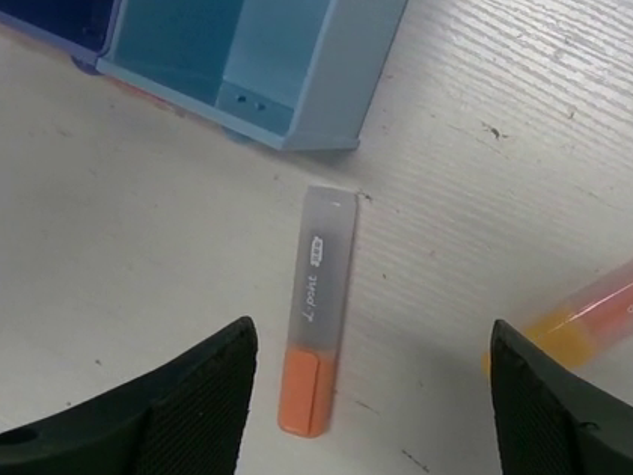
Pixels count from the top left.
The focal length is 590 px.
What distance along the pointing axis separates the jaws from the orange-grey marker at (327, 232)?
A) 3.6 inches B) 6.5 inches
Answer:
A
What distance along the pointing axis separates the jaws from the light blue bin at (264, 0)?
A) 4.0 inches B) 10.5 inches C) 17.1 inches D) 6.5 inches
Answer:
D
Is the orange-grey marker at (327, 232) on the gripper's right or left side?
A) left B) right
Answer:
A
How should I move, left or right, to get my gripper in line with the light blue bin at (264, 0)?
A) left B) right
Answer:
A
